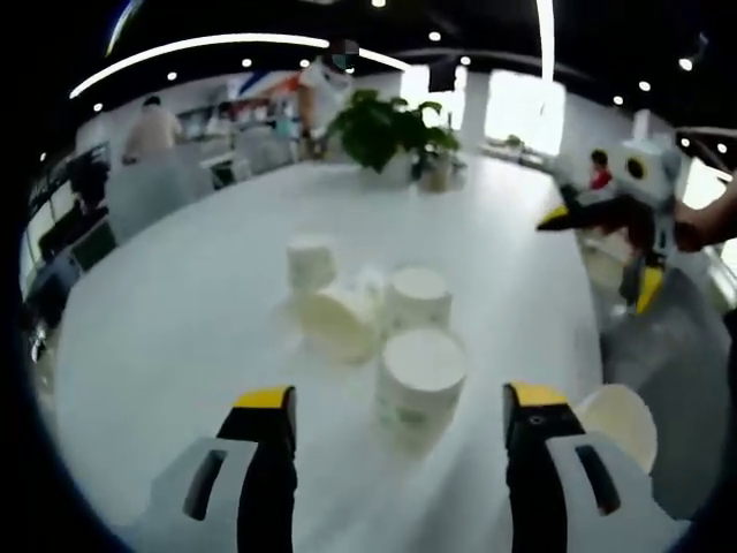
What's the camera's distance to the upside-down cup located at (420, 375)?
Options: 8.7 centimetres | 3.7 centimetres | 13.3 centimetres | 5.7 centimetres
13.3 centimetres
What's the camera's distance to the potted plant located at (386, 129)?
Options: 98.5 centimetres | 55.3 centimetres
55.3 centimetres
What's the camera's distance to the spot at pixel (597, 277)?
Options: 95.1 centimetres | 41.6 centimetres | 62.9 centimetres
95.1 centimetres
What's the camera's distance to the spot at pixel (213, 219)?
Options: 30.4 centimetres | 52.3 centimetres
52.3 centimetres
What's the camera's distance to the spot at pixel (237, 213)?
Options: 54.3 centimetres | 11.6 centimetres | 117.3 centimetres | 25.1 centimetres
54.3 centimetres
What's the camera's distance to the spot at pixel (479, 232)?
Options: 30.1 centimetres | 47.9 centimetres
47.9 centimetres
